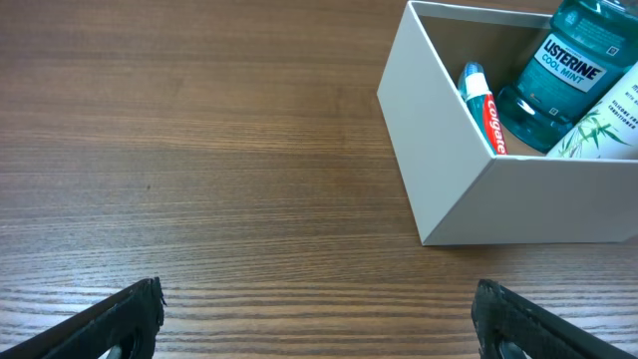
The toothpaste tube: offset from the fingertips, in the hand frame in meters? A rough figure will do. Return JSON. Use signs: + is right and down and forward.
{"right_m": 0.13, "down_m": -0.02, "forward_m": 0.21}
